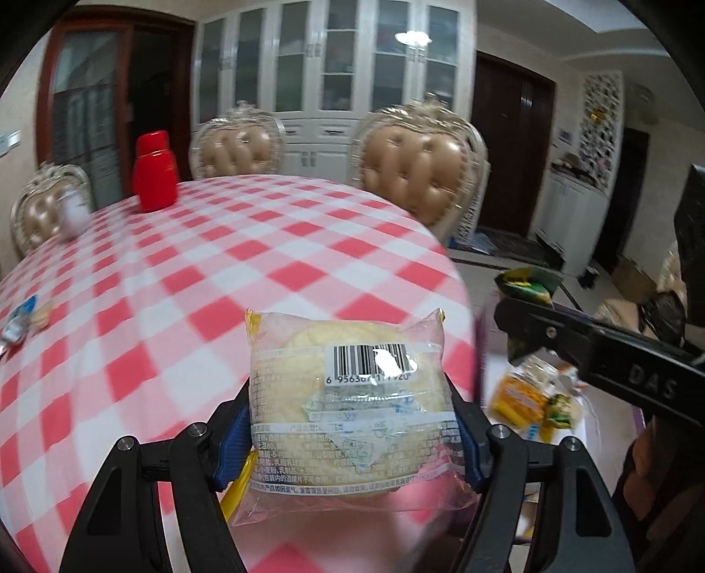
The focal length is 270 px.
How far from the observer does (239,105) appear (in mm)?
1020

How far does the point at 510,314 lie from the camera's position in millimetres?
163

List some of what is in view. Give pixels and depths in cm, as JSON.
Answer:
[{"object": "wrapped bun", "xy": [347, 392], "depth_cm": 8.2}]

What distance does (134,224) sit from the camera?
494 millimetres

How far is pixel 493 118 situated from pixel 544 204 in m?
1.063

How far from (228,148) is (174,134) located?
1178mm

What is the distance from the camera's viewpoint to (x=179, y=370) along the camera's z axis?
0.626 feet

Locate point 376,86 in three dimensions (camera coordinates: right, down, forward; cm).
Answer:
(19.1, -150.8, 145.3)

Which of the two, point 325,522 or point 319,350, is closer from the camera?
point 319,350

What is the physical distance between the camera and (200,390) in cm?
17.9

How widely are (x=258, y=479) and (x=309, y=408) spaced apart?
1.18 inches

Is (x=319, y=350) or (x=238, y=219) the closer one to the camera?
(x=319, y=350)

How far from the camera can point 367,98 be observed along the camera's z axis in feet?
4.954

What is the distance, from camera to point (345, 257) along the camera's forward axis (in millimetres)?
359

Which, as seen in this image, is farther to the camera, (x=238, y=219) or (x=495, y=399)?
(x=238, y=219)

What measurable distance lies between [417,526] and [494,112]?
285.6cm

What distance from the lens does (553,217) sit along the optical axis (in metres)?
2.081

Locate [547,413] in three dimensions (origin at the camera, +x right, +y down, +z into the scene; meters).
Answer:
(0.256, 0.144, 0.258)
